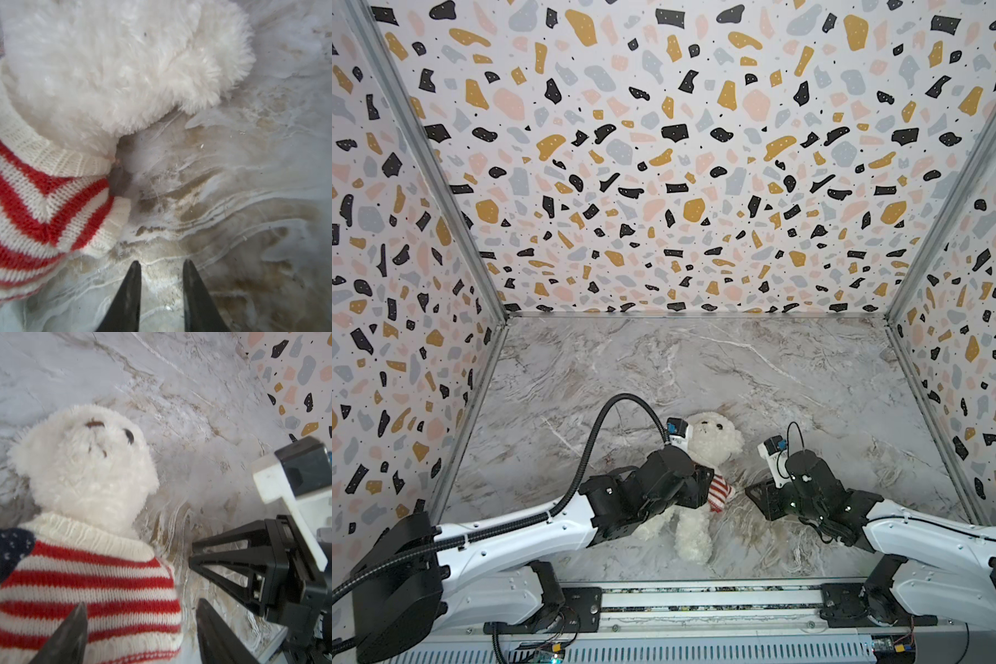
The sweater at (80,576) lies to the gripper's left.
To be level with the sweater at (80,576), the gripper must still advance 3.0 centimeters.
